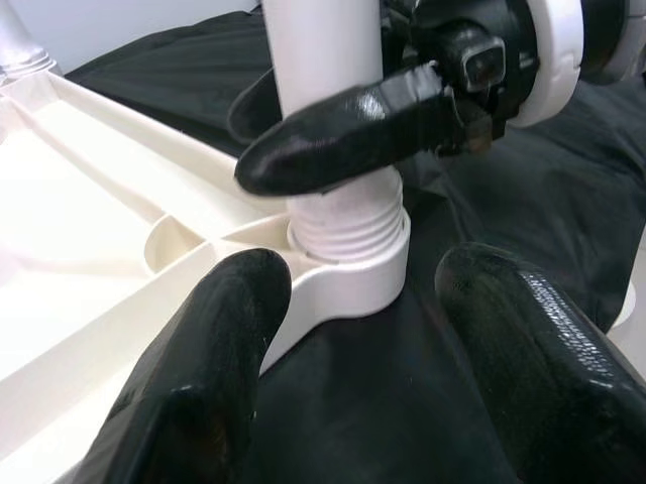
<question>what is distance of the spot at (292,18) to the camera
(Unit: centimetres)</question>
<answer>11.3</answer>
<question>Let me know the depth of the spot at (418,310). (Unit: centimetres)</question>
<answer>16.6</answer>
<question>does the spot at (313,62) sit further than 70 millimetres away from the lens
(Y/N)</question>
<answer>Y</answer>
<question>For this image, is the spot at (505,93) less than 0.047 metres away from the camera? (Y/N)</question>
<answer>N</answer>
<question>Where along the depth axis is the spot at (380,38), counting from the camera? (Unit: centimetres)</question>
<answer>12.3</answer>
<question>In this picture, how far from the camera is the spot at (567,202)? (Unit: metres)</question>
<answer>0.196</answer>
